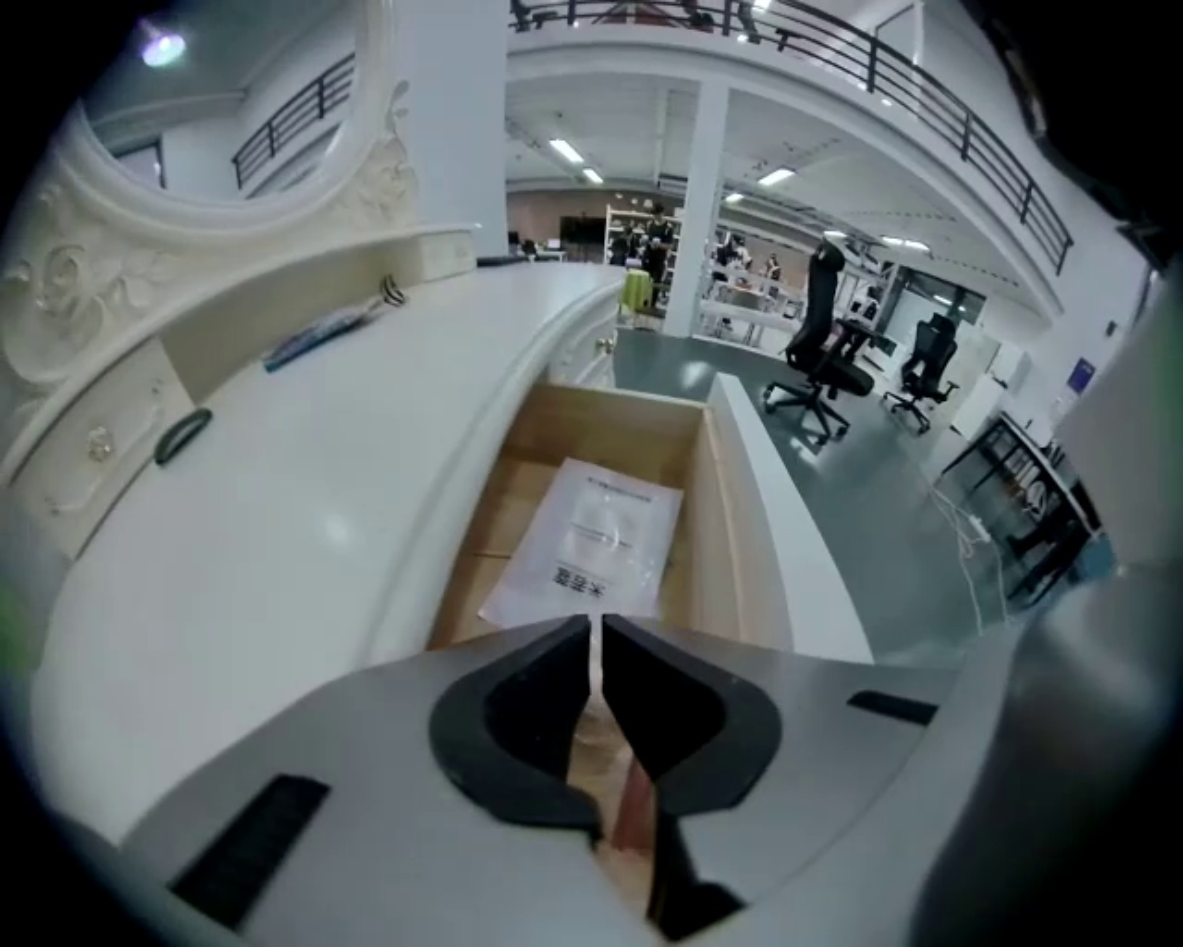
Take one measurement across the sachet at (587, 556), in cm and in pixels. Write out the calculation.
Actual size: about 10.8 cm
Opposite edges: (522, 540), (661, 575)
Apparent size = sqrt((661 - 522)^2 + (575 - 540)^2) = 143 px
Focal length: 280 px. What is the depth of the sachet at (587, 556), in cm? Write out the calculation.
Distance = focal length * actual size / apparent size = 280 * 10.8 / 143 = 21.1 cm
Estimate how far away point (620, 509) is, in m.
0.229
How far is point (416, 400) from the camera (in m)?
0.104
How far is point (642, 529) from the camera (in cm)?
21.7
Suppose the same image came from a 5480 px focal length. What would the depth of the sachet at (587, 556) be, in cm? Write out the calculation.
Distance = focal length * actual size / apparent size = 5480 * 10.8 / 143 = 413.9 cm
